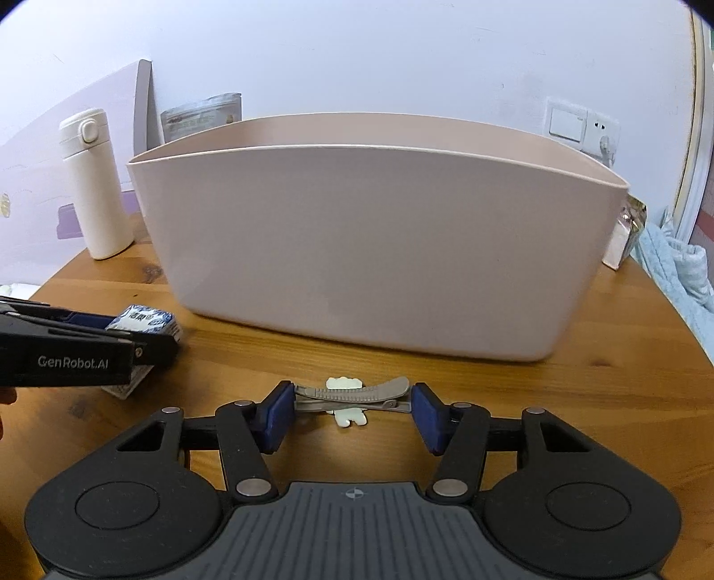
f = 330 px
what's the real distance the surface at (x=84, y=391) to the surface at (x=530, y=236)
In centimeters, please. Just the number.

27.1

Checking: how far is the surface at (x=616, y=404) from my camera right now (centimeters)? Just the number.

15.4

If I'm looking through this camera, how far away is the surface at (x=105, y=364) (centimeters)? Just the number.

11.0

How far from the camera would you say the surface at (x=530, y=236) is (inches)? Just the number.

4.7

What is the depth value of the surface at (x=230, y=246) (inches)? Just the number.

6.3

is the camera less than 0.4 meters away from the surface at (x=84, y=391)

yes

